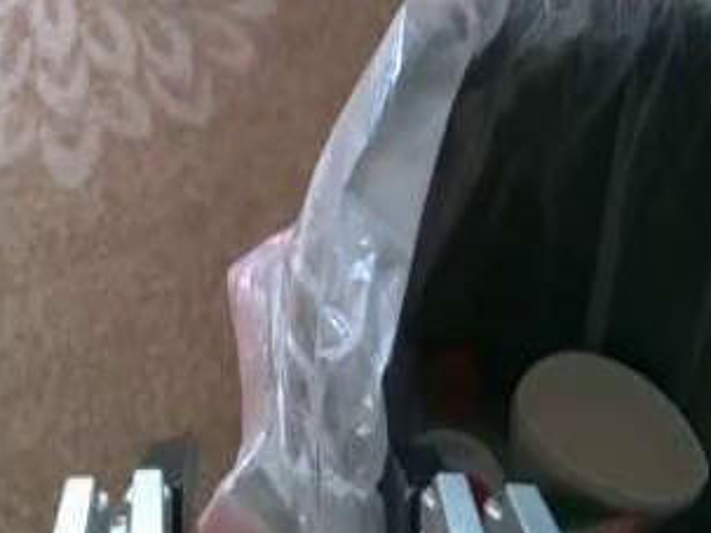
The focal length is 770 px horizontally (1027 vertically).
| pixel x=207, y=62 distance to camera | 59 centimeters |
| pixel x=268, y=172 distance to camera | 56 centimeters |
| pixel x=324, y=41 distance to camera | 63 centimeters |
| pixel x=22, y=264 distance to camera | 49 centimeters |
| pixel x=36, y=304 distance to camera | 48 centimeters |
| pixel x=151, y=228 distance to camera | 52 centimeters |
